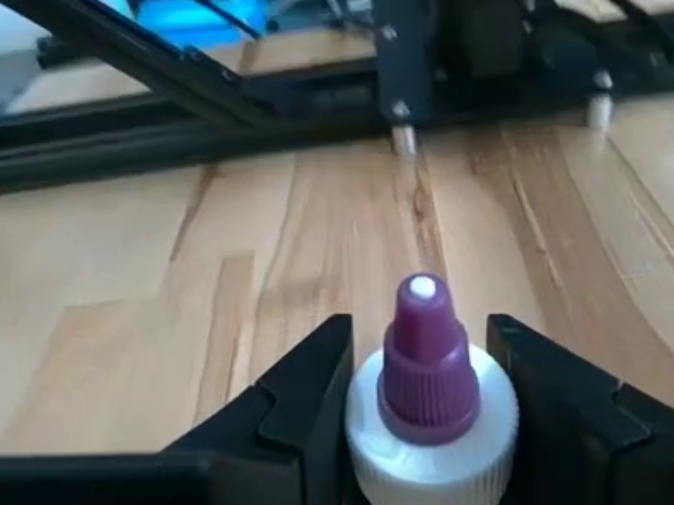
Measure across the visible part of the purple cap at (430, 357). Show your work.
Real span: about 1.2 cm
Edge pixels: (384, 363), (467, 354)
Span in the image = sqrt((467 - 384)^2 + (363 - 354)^2) = 83 px
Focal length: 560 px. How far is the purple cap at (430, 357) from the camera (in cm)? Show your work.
Distance = focal length * real span / span in the image = 560 * 1.2 / 83 = 8.1 cm
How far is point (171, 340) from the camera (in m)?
0.229
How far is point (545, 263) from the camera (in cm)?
23.1
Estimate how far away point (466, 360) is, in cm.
8.0
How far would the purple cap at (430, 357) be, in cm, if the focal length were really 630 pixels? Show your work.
Distance = focal length * real span / span in the image = 630 * 1.2 / 83 = 9.1 cm
